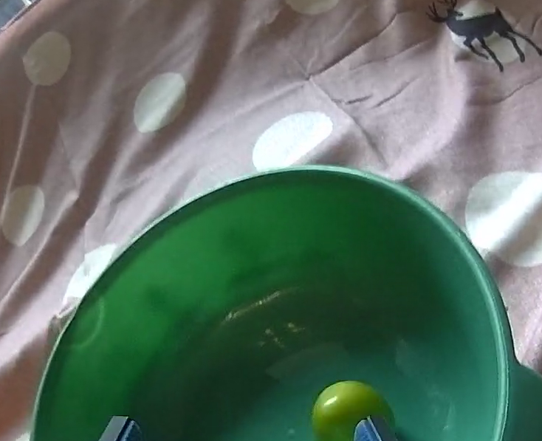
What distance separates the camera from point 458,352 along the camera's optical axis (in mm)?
173

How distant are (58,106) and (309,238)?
0.399 m

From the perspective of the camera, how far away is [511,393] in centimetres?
10.6

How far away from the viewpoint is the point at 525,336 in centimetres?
18.3

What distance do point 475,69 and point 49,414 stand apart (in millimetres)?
367

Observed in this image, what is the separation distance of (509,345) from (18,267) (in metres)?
0.474

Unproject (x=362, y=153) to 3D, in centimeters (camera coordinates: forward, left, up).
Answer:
(30.9, -6.3, 4.7)

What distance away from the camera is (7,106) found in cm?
49.6

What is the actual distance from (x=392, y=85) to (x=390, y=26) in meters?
0.071

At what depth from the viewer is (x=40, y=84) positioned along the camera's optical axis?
1.609 ft

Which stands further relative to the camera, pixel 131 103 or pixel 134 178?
pixel 131 103

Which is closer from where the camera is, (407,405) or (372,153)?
(407,405)

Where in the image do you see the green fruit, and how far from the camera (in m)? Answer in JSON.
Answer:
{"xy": [346, 407], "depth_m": 0.161}

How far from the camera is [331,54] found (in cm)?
40.1

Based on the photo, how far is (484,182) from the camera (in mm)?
255

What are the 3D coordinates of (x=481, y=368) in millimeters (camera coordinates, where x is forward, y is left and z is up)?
(142, -75, -49)

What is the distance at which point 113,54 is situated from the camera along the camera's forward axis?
48.5 cm
